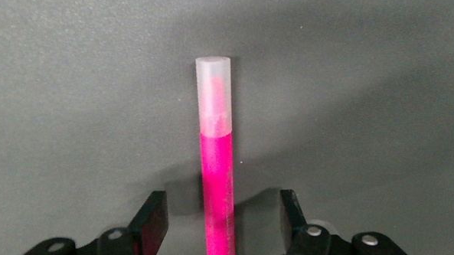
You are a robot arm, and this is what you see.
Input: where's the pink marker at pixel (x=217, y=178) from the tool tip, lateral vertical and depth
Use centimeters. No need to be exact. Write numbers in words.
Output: left zero centimetres, up three centimetres, back one centimetre
